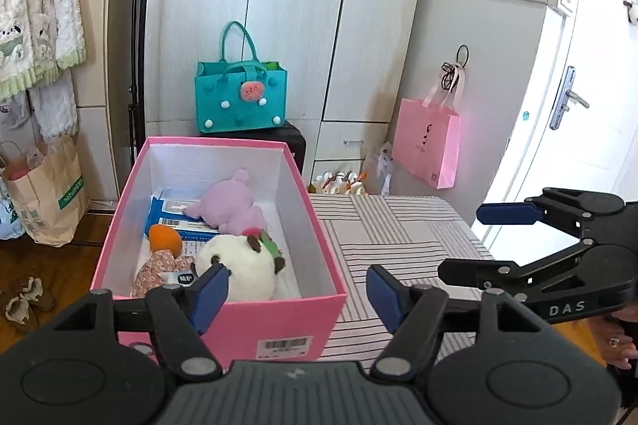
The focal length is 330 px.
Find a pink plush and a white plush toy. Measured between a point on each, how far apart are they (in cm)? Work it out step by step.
Pink plush: pixel (226, 206), depth ≈ 41.3 cm
White plush toy: pixel (251, 265), depth ≈ 27.8 cm
Offset in the image plane ≈ 6.6 cm
Depth offset = 41.3 - 27.8 = 13.5 cm
Total distance = sqrt(offset in the image plane^2 + depth offset^2) = sqrt(6.6^2 + 13.5^2) = 15.0 cm
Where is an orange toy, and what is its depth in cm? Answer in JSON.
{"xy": [162, 237], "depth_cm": 36.6}
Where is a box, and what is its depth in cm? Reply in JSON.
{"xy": [290, 329], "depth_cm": 25.1}
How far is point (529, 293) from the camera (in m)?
0.14
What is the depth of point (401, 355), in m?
0.06
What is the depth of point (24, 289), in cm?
85.1
